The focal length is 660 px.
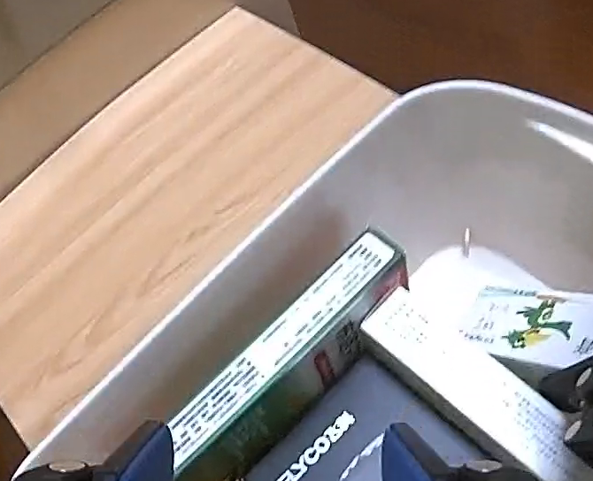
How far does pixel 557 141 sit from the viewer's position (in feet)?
0.84

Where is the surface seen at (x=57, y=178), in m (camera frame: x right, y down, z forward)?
(-0.167, -0.045, 0.445)

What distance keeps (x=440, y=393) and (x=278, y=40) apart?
0.31m

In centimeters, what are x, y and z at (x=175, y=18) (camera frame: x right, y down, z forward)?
(-8.9, -16.6, 47.0)

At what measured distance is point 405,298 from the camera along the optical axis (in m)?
0.26

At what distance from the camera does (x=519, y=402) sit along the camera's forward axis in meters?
0.23

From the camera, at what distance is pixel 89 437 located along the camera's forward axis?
0.755 ft

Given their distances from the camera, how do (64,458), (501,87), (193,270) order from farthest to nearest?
(193,270) > (501,87) > (64,458)

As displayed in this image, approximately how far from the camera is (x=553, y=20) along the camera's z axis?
0.75 m

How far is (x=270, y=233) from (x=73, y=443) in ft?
0.35

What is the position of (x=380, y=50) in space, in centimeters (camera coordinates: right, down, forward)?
(10.3, -23.4, 79.0)

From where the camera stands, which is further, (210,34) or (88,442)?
(210,34)

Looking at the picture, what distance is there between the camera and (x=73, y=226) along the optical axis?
420 mm

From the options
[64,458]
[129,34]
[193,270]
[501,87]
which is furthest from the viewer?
[129,34]

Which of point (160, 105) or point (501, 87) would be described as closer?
point (501, 87)

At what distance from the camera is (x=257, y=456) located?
0.27m

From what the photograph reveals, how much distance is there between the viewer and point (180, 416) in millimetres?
242

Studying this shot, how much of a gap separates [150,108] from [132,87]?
0.03m

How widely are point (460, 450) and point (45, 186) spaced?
1.095 feet

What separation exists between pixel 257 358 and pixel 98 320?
0.17 meters

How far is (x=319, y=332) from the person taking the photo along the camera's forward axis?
25.1cm

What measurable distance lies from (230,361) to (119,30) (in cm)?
29.1

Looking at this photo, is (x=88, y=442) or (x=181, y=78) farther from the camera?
(x=181, y=78)
